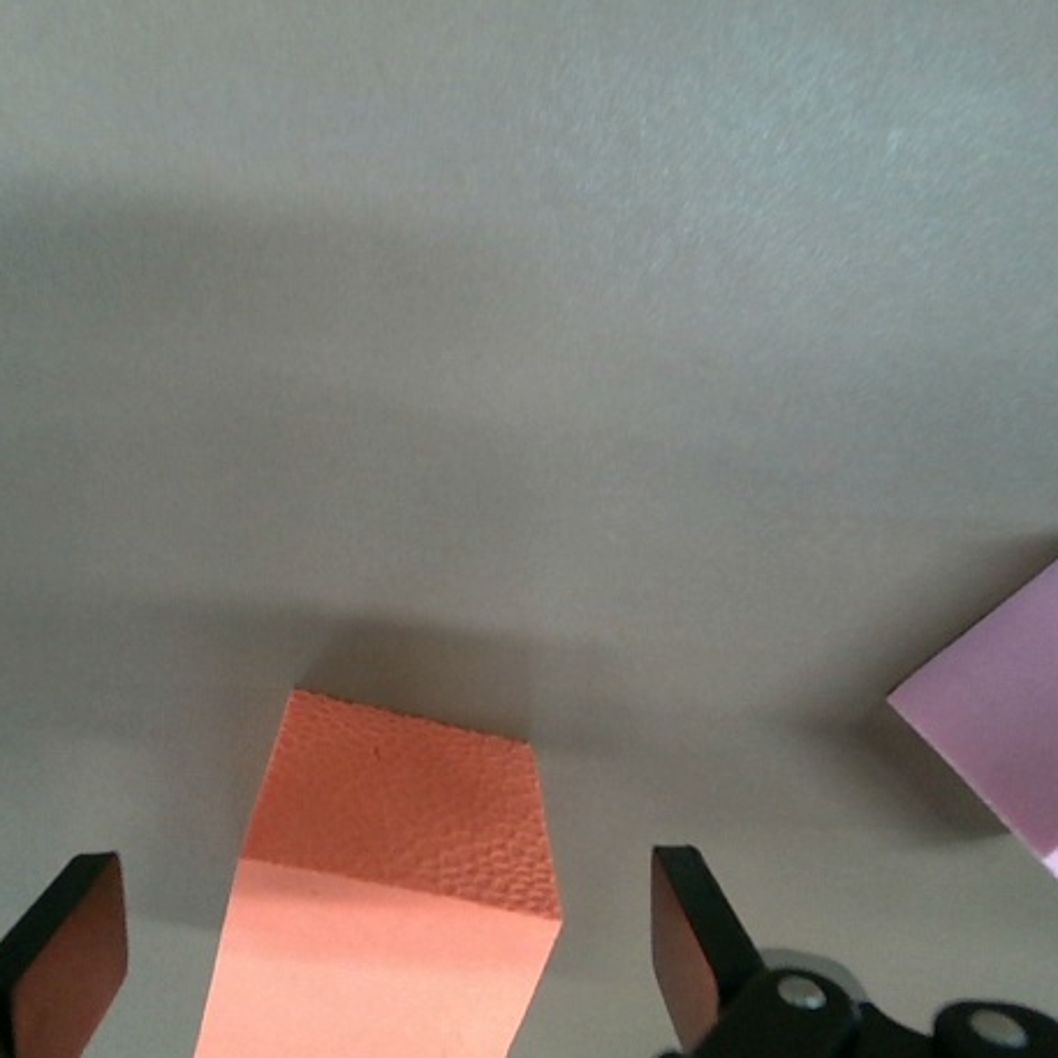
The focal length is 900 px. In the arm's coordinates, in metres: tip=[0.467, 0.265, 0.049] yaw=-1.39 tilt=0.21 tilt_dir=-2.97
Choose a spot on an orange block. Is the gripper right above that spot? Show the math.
Orange block: pixel (392, 915)
Where the gripper would land: (390, 846)
Error right in the image ≈ 0.001 m
Error up in the image ≈ -0.007 m
Image right, in the arm's axes = (cos(yaw), sin(yaw)) = (cos(-1.39), sin(-1.39)) = (0.180, -0.984)
Image up, in the arm's axes = (-sin(yaw), cos(yaw)) = (0.984, 0.180)
Move = error right × image right + error up × image up = 0.001 × (0.180, -0.984) + (-0.007) × (0.984, 0.180) = (-0.007, -0.002) m
Goal = tip + move = (0.467, 0.265) + (-0.007, -0.002) = (0.460, 0.263) m
Distance to move = √((-0.007)² + (-0.002)²) = 0.007 m
Lined up (within 0.02 m)? 0.007 < 0.02, so yes
